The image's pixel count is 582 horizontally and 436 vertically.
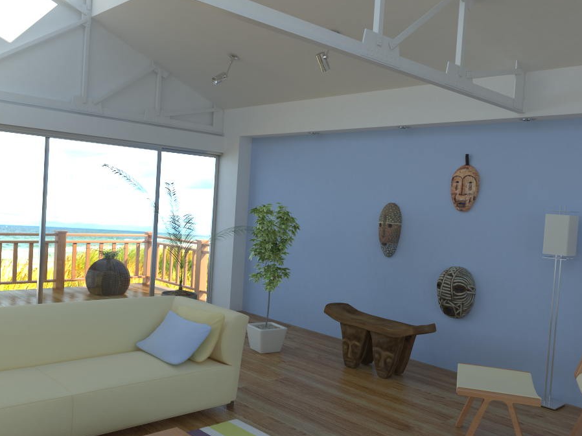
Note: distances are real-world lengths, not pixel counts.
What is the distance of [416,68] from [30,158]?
412 centimetres

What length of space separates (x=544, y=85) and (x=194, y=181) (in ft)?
14.0

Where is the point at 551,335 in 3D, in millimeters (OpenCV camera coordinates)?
(2055, 924, 4503)

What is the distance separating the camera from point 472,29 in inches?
167

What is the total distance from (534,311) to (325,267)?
7.62ft

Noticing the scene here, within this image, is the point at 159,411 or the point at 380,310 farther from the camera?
the point at 380,310

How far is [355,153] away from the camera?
603 centimetres

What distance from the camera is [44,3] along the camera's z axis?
5.86m

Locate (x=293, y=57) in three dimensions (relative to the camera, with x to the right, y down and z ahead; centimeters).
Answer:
(3, -153, 553)

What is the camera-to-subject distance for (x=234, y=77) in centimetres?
638

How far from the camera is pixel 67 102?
6.02 meters

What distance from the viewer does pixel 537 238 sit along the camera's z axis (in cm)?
461

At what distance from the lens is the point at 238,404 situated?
396 cm

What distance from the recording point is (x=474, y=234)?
5.01 m

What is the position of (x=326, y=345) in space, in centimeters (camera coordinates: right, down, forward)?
(36, 129, 578)

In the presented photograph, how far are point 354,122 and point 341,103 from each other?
28cm

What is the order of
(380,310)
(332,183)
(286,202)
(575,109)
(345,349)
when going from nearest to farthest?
1. (575,109)
2. (345,349)
3. (380,310)
4. (332,183)
5. (286,202)

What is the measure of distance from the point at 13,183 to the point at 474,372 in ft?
15.2

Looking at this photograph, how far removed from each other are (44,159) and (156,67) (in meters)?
1.69

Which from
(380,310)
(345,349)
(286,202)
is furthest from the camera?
(286,202)

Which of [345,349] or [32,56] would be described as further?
[32,56]

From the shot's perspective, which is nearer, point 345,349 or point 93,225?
point 345,349

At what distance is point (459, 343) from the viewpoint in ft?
16.7
